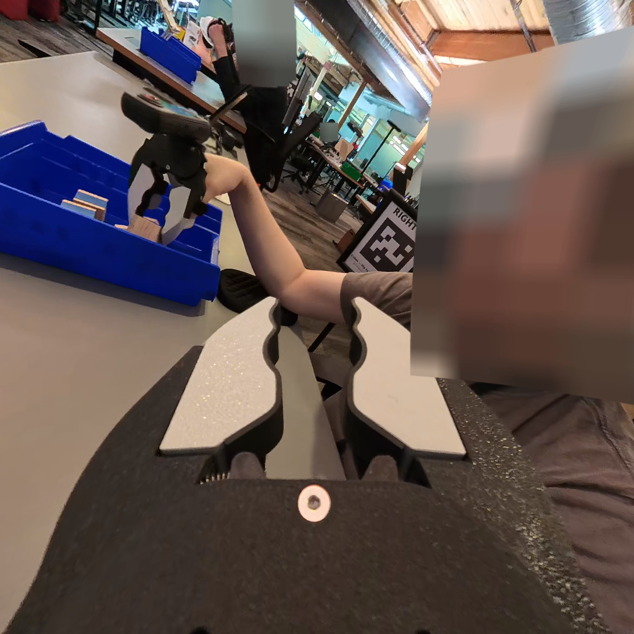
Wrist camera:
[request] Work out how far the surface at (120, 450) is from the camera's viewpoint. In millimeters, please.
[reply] about 61 millimeters
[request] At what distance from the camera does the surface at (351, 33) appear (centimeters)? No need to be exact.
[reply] about 472 centimeters
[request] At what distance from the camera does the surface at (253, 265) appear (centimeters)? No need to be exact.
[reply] about 55 centimeters
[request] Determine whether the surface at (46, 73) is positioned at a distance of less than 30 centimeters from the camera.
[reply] no
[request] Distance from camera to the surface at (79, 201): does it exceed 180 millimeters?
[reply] yes
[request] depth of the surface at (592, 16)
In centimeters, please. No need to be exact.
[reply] about 194 centimeters
